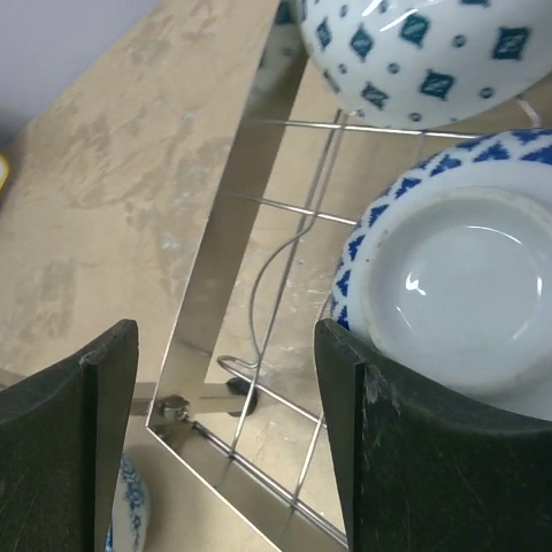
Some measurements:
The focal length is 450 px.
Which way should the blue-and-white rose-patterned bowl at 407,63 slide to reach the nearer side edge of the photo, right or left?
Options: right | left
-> right
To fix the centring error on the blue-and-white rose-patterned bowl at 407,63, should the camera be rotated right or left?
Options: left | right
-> right
